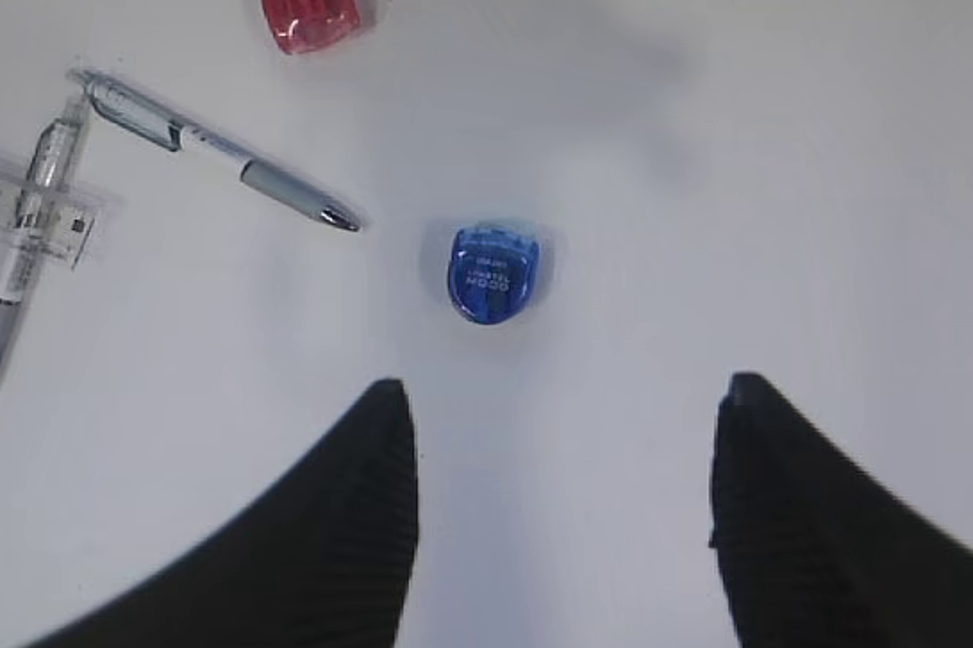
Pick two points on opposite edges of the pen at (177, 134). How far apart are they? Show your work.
True span: about 15.1 cm
Edges: (70, 77), (355, 230)
Span in pixels = sqrt((355 - 70)^2 + (230 - 77)^2) = 323 px
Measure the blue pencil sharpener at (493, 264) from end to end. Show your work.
True span: about 4.4 cm
Edges: (482, 324), (501, 226)
Span in pixels = sqrt((501 - 482)^2 + (324 - 226)^2) = 100 px
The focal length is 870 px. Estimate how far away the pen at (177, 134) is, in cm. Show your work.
Depth = focal length * true span / span in pixels = 870 * 15.1 / 323 = 40.7 cm
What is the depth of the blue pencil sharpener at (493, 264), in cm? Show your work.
Depth = focal length * true span / span in pixels = 870 * 4.4 / 100 = 38.3 cm
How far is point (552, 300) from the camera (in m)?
0.387
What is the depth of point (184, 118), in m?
0.400
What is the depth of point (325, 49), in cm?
39.9
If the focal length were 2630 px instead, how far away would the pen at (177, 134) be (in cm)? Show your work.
Depth = focal length * true span / span in pixels = 2630 * 15.1 / 323 = 123.0 cm
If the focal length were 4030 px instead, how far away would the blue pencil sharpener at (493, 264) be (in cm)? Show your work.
Depth = focal length * true span / span in pixels = 4030 * 4.4 / 100 = 177.3 cm
